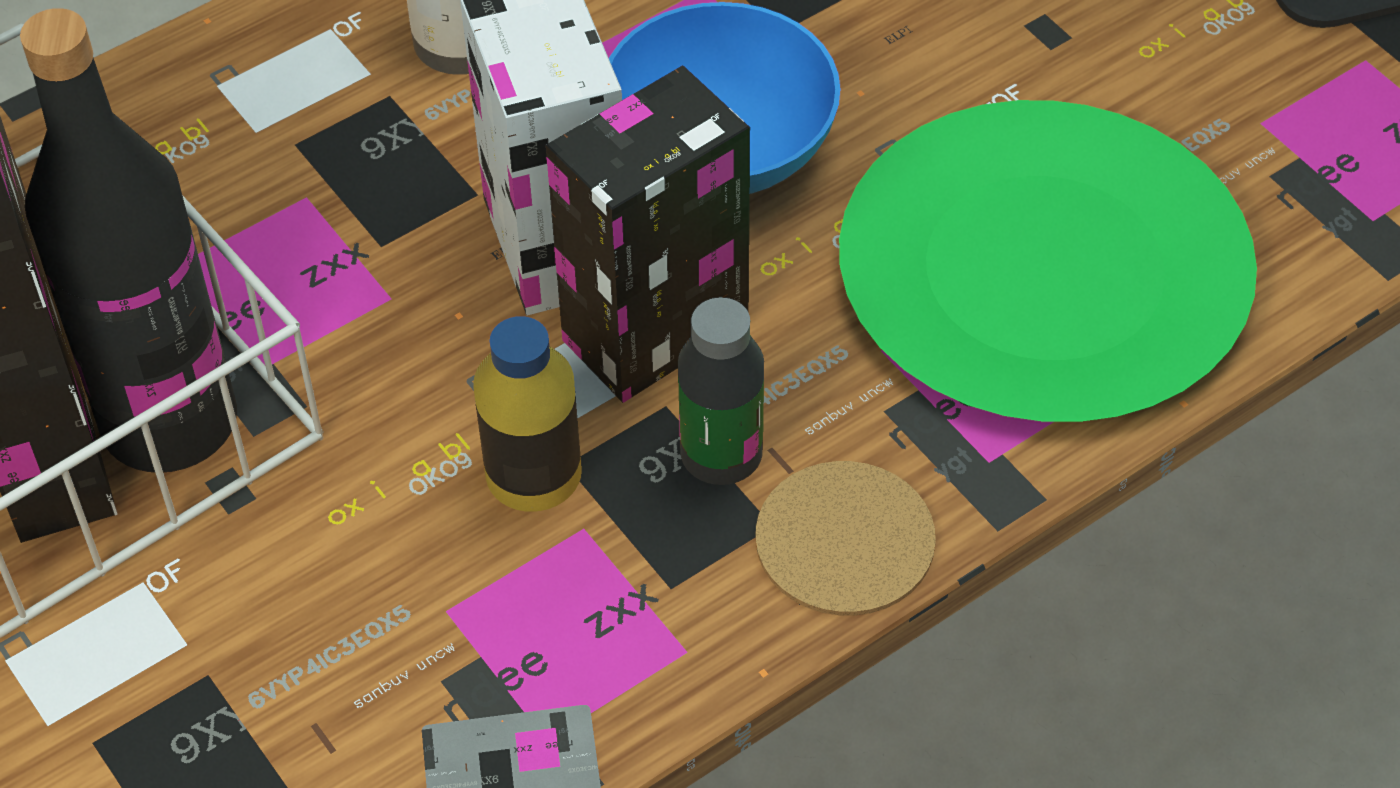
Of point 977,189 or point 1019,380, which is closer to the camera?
point 1019,380

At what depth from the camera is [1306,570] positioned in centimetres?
236.2

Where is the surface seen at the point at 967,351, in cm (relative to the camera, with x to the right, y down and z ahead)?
(14.9, -2.4, 143.9)

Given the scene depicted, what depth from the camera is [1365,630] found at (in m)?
2.323

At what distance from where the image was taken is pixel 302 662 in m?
1.335

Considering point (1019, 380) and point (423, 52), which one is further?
point (423, 52)

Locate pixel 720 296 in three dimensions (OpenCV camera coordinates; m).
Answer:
(0.011, -0.054, 1.423)

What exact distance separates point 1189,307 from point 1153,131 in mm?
129

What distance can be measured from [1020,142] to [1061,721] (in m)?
0.871

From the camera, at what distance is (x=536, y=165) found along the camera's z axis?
1370 mm

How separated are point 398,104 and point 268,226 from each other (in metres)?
0.118

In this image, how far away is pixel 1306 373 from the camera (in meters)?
1.458

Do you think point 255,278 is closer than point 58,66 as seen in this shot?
No

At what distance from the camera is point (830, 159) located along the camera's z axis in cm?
153.6

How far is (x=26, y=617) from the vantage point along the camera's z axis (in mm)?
1346

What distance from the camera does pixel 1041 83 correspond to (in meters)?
1.571

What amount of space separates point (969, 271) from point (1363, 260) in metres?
0.227

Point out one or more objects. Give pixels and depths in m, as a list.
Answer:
- bottle (527,418): 1.322 m
- box (648,226): 1.329 m
